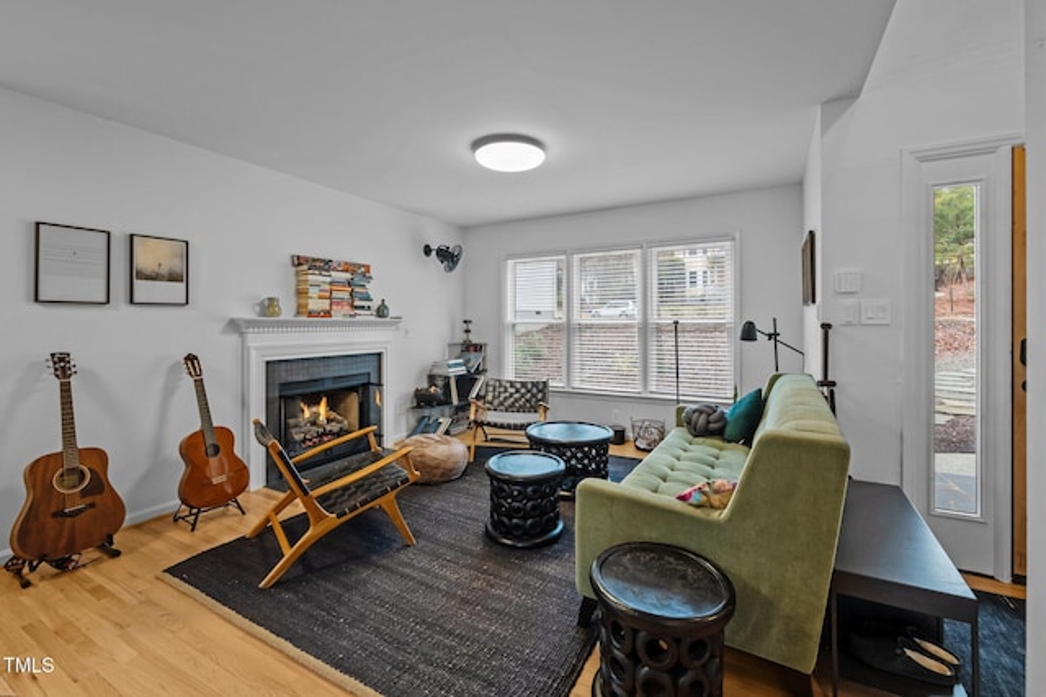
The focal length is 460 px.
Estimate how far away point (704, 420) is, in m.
3.123
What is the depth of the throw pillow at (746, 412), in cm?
298.8
